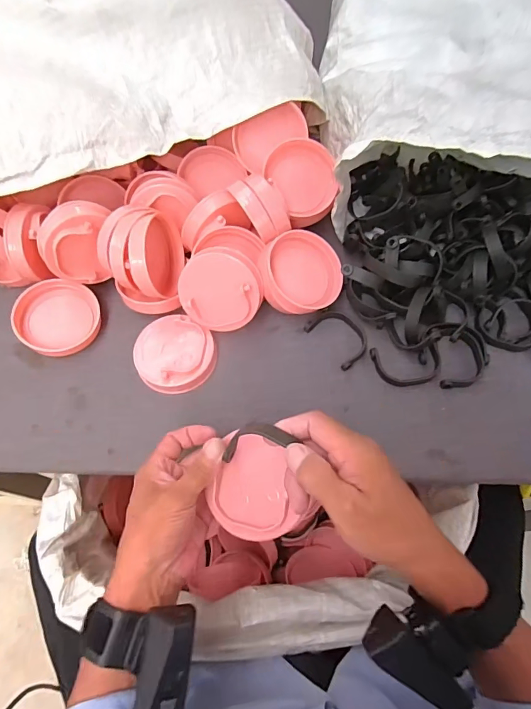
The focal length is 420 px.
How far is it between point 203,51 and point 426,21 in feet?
1.200

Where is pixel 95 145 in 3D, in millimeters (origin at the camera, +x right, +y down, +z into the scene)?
(-203, -249, 497)

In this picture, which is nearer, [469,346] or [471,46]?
[469,346]

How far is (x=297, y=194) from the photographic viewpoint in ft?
1.776

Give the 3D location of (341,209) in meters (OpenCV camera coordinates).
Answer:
(0.098, -0.186, 0.536)

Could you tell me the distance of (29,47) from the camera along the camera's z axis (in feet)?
1.658

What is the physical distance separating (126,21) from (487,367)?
61.9 centimetres

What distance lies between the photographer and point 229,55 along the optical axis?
21.59 inches

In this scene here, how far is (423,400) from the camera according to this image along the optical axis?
0.483m

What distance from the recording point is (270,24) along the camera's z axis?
21.90 inches

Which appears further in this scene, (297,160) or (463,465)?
(297,160)

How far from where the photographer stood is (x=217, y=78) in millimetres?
543

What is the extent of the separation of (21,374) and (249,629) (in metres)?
0.390

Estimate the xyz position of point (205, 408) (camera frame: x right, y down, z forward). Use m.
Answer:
(-0.073, 0.065, 0.504)

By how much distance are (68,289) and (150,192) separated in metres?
0.162

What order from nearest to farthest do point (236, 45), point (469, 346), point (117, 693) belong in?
point (117, 693) < point (469, 346) < point (236, 45)

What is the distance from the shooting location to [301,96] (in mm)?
554

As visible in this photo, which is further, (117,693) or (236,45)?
(236,45)

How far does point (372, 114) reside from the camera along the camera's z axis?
20.00 inches

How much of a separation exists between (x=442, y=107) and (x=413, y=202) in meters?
0.108

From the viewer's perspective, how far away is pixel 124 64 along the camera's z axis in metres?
0.533

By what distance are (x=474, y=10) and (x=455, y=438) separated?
65.3cm

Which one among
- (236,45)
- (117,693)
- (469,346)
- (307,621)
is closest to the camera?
(117,693)
